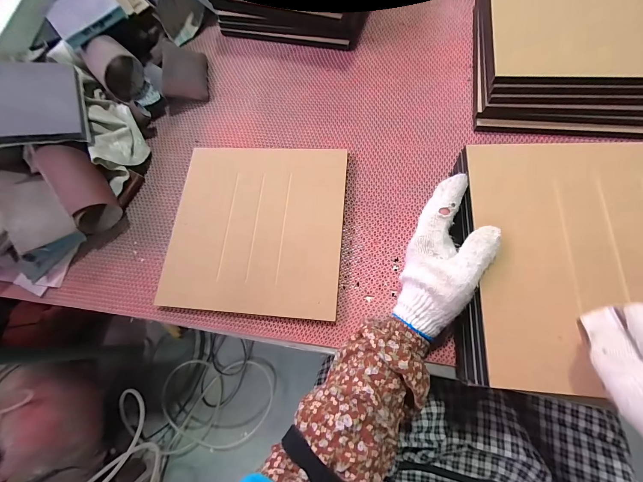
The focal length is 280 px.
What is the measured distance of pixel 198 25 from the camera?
527mm

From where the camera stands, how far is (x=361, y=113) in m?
0.446

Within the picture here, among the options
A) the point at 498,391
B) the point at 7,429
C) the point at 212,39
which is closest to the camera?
the point at 498,391

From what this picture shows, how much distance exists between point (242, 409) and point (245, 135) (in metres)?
0.955

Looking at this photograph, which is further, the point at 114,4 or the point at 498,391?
the point at 114,4

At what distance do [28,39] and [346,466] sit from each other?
2.253 feet

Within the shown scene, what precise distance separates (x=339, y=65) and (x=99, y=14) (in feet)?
1.189

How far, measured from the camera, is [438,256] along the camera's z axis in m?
0.290

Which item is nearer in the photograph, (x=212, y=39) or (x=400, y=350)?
(x=400, y=350)

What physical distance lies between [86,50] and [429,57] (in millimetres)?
533

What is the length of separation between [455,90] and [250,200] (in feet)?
1.173

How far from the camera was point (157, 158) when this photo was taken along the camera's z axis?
1.511 feet

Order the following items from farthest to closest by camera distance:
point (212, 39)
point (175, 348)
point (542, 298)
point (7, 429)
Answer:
point (175, 348), point (7, 429), point (212, 39), point (542, 298)

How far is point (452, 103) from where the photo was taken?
0.430 metres

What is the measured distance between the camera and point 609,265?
25.9cm

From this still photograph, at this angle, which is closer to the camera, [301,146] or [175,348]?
[301,146]

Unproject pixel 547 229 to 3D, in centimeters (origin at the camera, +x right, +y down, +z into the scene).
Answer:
(22.4, -1.2, 27.8)

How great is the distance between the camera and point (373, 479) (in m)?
0.246

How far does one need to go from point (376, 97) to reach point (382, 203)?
0.605 ft

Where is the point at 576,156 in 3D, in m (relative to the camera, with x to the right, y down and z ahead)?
(0.264, -0.088, 0.291)

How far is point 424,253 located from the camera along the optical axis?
0.971 feet

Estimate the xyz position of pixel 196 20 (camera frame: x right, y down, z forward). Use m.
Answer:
(-0.236, -0.417, 0.531)

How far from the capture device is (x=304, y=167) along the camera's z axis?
0.406 metres
